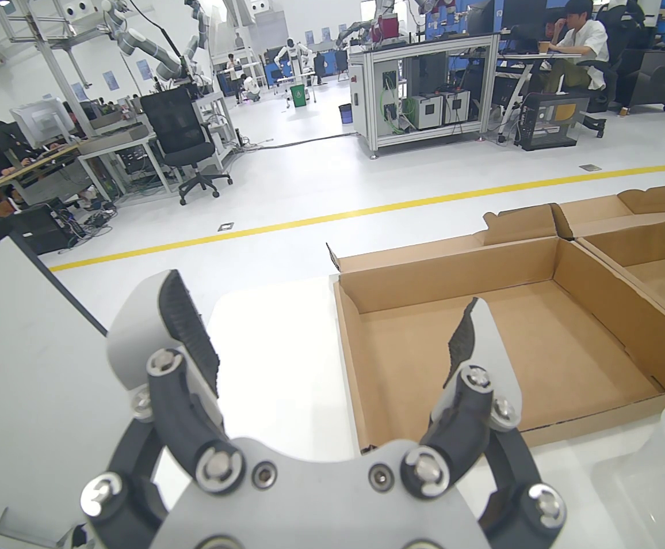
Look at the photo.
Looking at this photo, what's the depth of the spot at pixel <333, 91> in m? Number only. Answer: 5.54
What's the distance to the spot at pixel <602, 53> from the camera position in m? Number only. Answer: 2.28
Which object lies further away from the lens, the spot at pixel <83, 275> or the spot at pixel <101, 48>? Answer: spot at pixel <101, 48>
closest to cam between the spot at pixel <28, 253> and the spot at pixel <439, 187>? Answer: spot at pixel <28, 253>
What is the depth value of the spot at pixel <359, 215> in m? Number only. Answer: 2.10
